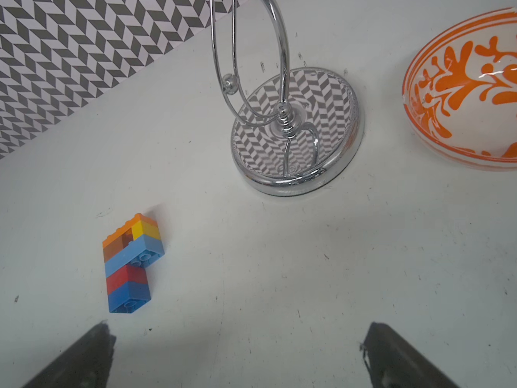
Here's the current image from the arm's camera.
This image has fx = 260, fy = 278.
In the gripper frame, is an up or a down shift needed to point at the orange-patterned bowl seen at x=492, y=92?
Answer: up
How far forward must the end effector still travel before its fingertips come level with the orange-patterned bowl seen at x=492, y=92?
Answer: 14.6 cm
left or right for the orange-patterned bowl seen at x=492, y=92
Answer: right
